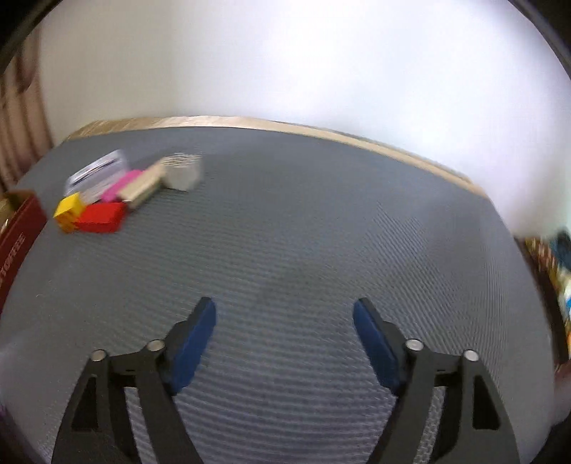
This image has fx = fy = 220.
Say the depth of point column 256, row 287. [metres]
0.153
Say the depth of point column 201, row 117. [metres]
0.367
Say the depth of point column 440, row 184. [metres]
0.297
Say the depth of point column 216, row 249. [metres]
0.170
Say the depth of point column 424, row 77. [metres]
0.268
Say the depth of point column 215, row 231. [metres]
0.182
